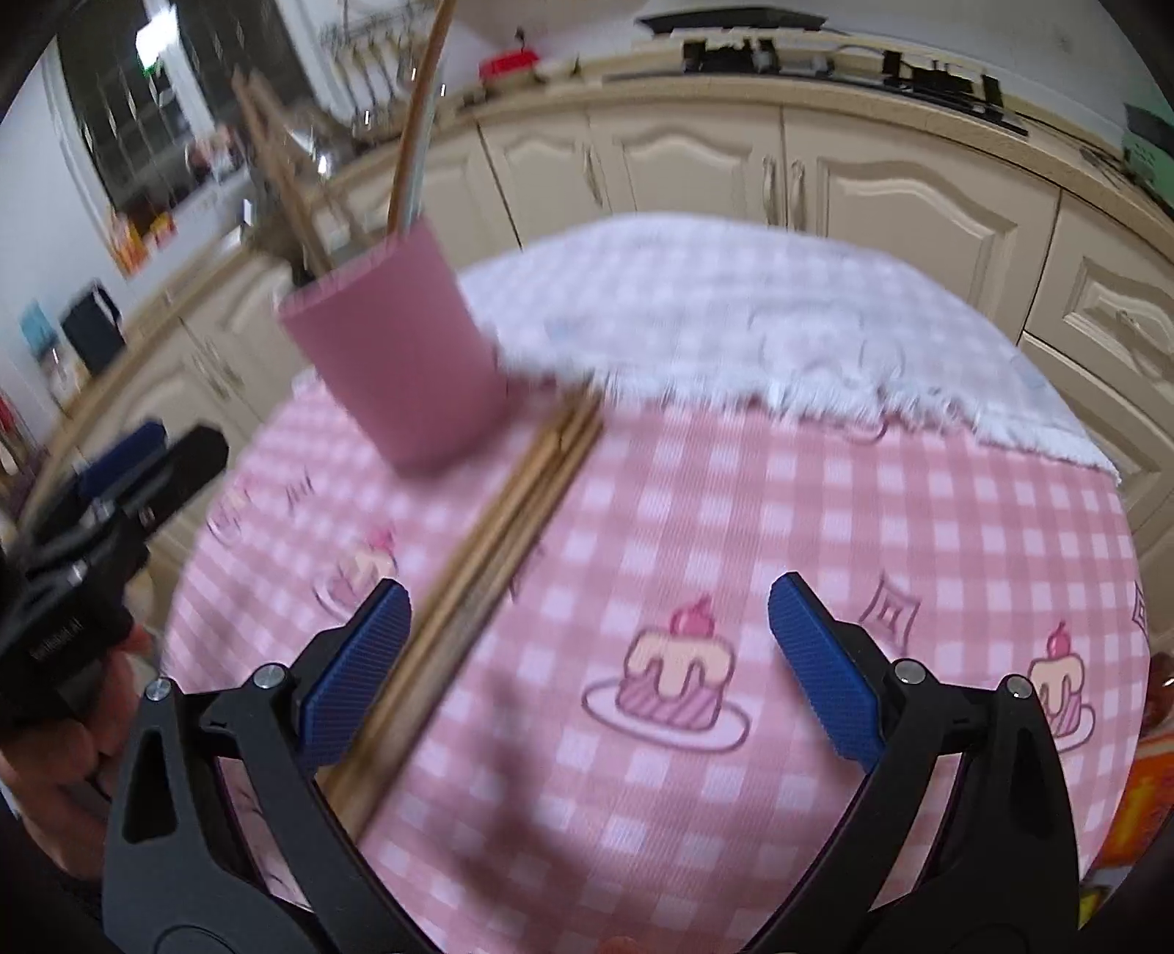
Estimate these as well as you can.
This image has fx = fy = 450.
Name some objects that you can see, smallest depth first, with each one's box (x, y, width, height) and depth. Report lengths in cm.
wooden chopstick: [396, 72, 47, 161], 14.5 cm
wooden chopstick: [322, 394, 281, 444], 15.0 cm
pink cup: [279, 218, 228, 253], 16.4 cm
wooden chopstick: [231, 68, 100, 209], 16.6 cm
wooden chopstick: [349, 389, 236, 372], 17.7 cm
cream kitchen cabinet: [588, 105, 196, 120], 59.5 cm
cream kitchen cabinet: [181, 256, 128, 164], 76.7 cm
cream kitchen cabinet: [482, 112, 129, 133], 88.8 cm
cream kitchen cabinet: [315, 128, 204, 142], 102.9 cm

